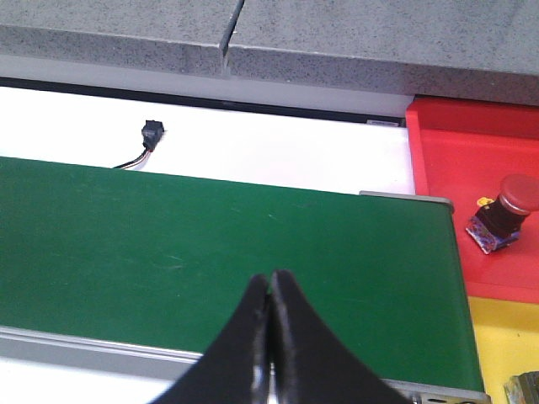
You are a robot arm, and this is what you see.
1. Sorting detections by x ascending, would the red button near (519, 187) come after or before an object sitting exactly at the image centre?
after
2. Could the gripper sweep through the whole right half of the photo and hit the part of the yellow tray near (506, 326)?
yes
